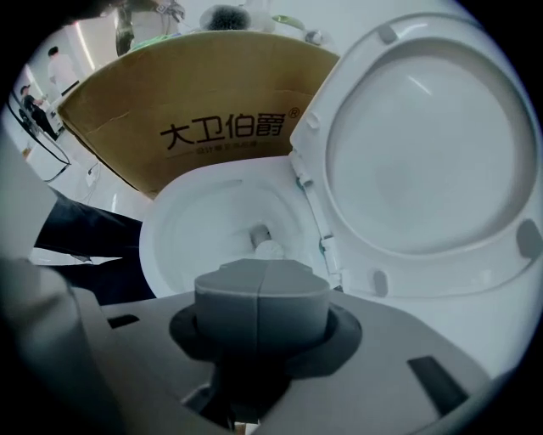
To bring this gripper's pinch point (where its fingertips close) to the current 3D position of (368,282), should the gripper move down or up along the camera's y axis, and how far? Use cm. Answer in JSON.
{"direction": "down", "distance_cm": 4.6}

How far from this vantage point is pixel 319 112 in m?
0.184

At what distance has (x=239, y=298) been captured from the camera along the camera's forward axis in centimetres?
5.3

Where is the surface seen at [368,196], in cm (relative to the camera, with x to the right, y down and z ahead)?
(14.7, -3.3, 16.0)

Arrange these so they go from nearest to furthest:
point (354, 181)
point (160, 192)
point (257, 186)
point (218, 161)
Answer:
point (354, 181) → point (160, 192) → point (257, 186) → point (218, 161)

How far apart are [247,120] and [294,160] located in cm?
17.0

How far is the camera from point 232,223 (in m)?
0.416

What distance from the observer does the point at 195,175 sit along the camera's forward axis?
272mm

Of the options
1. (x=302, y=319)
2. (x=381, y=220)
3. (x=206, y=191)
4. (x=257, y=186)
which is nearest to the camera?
(x=302, y=319)

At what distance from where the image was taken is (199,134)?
0.282 m

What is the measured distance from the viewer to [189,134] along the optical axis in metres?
0.271

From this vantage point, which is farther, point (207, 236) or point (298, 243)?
point (207, 236)

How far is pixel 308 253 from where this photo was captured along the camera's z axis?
0.273 meters

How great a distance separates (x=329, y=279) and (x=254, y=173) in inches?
12.15

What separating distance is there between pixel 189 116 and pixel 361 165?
1.219 feet

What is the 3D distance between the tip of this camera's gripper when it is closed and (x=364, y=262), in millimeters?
167

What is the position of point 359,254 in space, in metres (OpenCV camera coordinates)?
(0.144, 0.056, 0.177)

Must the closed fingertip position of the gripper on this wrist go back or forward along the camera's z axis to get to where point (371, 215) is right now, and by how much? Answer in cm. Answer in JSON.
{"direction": "forward", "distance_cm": 5.4}

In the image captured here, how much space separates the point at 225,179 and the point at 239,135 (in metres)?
0.148

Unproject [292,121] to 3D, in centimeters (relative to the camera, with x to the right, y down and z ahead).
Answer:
(6.8, -28.8, 32.0)

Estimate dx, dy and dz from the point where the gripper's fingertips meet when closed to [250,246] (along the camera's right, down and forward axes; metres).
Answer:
(-0.063, 0.052, 0.368)

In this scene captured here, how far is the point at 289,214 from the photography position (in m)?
0.337

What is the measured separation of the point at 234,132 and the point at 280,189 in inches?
8.24

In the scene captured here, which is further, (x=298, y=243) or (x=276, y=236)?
(x=276, y=236)

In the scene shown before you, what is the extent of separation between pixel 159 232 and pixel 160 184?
0.267m

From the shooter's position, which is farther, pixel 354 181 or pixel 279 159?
pixel 279 159

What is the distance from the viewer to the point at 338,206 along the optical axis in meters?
0.209
